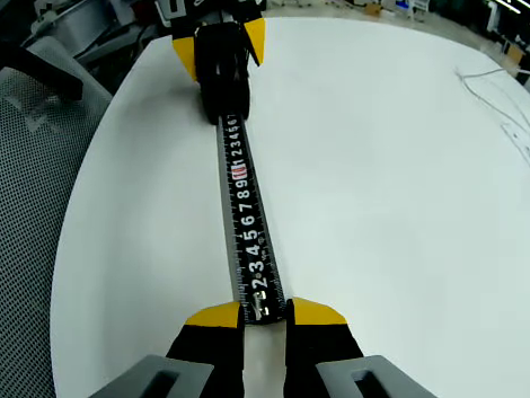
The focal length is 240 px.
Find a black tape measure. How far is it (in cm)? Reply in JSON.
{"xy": [262, 299], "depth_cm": 11.2}
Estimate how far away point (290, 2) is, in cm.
280.9
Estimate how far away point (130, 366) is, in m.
0.093
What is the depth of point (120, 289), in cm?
12.3
